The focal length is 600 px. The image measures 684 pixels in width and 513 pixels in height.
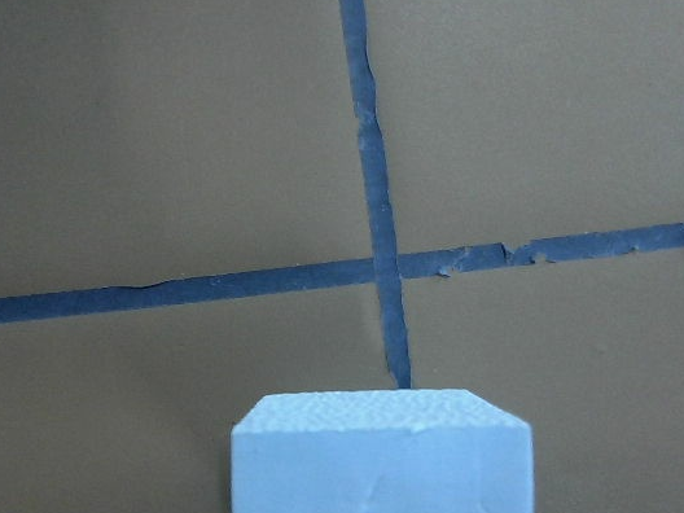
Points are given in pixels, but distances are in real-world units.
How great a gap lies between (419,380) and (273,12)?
0.520 feet

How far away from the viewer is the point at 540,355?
23.8 cm

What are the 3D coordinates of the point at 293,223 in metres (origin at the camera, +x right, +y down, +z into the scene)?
(-0.019, -0.013, 0.239)

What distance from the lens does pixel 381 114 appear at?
0.793ft

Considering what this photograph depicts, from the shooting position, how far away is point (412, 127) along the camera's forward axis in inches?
9.51

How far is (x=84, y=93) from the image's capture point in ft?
0.79

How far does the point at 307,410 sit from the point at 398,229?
0.09m

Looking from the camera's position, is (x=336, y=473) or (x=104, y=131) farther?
(x=104, y=131)

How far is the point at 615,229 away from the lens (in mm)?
241

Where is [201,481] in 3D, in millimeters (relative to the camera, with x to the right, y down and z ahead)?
(-54, 87, 233)

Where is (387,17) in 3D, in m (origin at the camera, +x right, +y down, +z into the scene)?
(0.019, -0.097, 0.244)

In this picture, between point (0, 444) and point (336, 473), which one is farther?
point (0, 444)

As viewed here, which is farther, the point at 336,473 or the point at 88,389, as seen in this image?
the point at 88,389

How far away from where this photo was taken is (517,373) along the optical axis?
0.24 metres

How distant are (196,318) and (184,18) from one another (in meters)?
0.12

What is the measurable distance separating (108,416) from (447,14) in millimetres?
209

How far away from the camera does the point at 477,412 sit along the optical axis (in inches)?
7.30

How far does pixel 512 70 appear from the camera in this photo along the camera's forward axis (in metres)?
0.24

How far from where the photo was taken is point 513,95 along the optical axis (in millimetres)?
243

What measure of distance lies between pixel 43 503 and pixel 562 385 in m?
0.21

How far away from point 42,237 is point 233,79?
98 millimetres
